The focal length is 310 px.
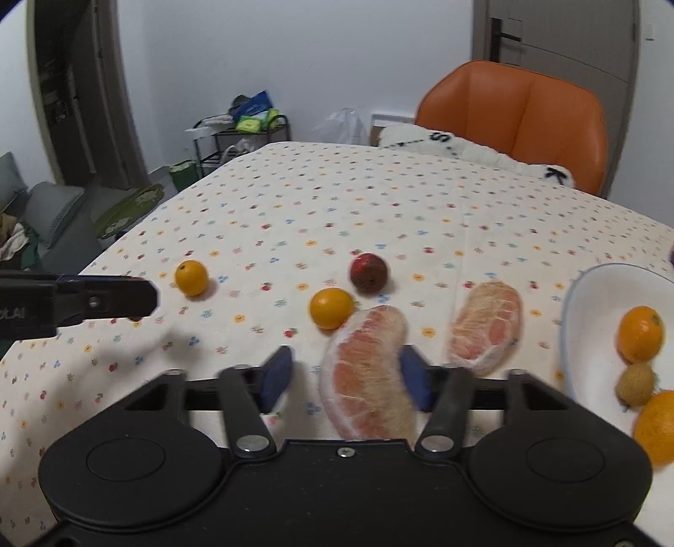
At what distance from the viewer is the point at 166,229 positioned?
287 millimetres

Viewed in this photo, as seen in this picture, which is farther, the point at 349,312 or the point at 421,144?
the point at 421,144

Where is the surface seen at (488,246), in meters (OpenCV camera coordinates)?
(0.121, -0.026, 0.250)

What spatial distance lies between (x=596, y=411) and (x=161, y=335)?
0.910 ft

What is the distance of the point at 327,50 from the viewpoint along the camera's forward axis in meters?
1.380

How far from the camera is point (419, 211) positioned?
0.293m

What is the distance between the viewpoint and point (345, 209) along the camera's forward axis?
0.299 meters

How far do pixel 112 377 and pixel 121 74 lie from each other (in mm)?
2716

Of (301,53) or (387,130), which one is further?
(301,53)

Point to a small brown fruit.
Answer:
[636, 384]

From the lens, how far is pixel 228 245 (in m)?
0.259

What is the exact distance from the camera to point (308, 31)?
1.328 m

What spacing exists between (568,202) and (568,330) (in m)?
0.286

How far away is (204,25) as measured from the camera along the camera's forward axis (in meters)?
1.403

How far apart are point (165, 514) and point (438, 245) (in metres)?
0.249

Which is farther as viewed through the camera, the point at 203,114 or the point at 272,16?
the point at 203,114

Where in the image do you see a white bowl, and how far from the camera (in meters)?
(590,295), 0.159 meters

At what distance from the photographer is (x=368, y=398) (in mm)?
111

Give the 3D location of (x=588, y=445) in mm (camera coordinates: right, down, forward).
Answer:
(51, 36, 44)
